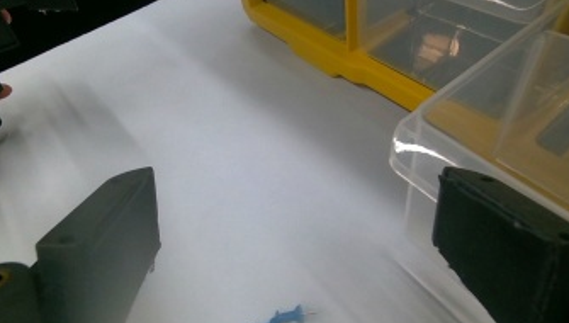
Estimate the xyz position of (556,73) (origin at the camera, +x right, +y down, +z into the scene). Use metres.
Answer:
(0.102, -0.033, 0.144)

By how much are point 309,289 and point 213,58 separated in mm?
234

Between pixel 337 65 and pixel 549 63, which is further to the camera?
pixel 337 65

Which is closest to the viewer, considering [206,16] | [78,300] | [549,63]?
[78,300]

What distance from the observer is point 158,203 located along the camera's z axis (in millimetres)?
243

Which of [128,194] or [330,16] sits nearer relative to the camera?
[128,194]

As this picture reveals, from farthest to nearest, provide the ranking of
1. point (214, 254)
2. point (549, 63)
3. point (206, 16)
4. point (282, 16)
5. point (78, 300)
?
point (206, 16), point (282, 16), point (214, 254), point (549, 63), point (78, 300)

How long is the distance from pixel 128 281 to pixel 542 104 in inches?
6.62

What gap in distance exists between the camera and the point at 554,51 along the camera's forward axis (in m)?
0.140

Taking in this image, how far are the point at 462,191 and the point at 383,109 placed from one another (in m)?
0.189

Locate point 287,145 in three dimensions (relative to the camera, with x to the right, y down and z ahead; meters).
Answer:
(0.002, -0.011, 0.258)

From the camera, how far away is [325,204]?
0.223 meters

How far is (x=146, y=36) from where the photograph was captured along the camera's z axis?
0.387 meters

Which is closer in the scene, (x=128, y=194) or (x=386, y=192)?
(x=128, y=194)

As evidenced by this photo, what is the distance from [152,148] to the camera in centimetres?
27.6

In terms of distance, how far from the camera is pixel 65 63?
0.379 meters

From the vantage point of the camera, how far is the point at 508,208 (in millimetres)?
75

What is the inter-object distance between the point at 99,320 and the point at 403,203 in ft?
0.595

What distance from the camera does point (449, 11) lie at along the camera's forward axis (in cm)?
19.6

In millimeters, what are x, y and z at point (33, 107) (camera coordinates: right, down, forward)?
(-239, -51, 336)

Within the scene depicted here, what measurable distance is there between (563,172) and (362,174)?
0.322 ft

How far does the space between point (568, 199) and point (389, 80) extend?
0.389 feet

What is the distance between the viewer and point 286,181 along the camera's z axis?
0.238 metres
